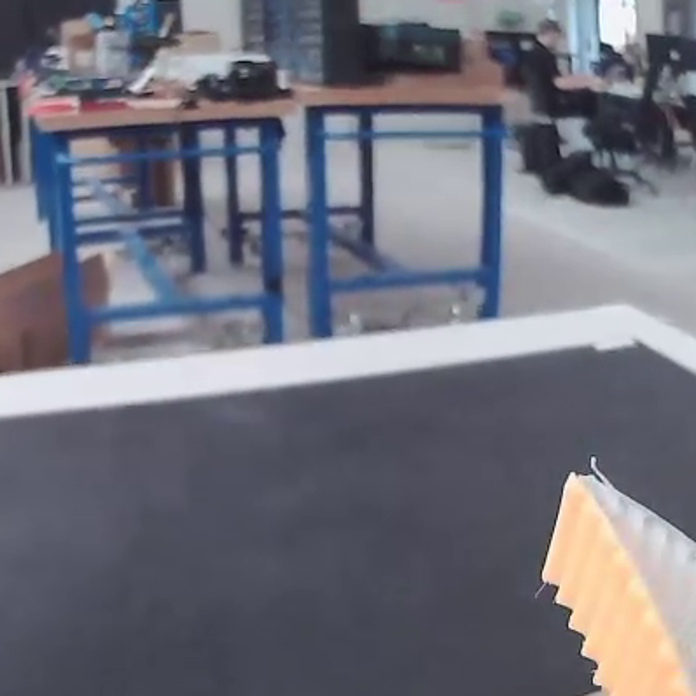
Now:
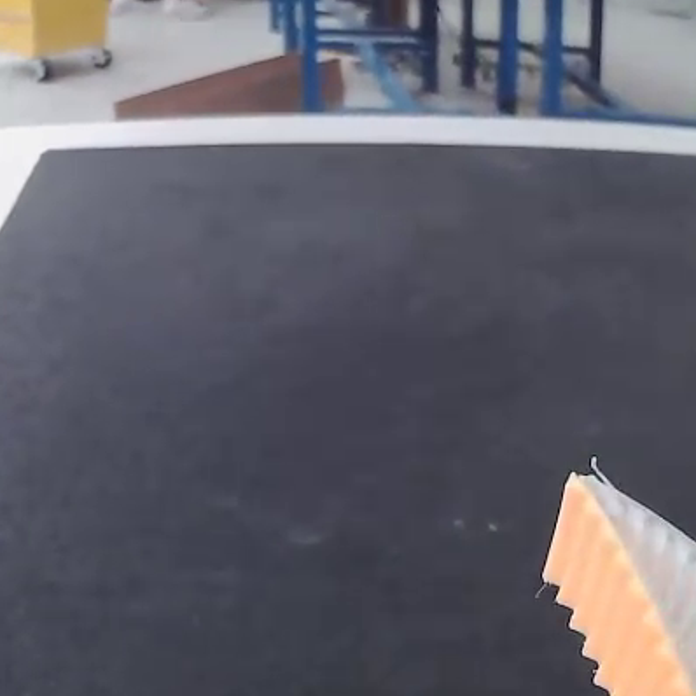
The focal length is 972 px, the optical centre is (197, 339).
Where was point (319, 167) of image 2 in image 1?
[54, 441]
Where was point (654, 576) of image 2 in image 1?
on the gripper
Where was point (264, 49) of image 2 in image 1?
[31, 246]
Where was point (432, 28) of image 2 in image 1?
[197, 207]
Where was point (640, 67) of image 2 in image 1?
[417, 214]
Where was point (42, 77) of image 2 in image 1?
out of view
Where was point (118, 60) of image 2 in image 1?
out of view
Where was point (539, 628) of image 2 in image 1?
out of view
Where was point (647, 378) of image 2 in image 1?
[375, 659]
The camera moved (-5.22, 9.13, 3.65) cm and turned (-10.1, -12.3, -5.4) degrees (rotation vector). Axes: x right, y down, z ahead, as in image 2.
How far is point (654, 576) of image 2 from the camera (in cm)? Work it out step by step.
Same point in image 1: it moves with the camera, so can't triangulate
Estimated depth ≈ 10.2 cm
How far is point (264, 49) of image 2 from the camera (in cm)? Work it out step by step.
Same point in image 1: (31, 246)
Lens distortion: too large to triangulate
Estimated depth ≈ 455.7 cm
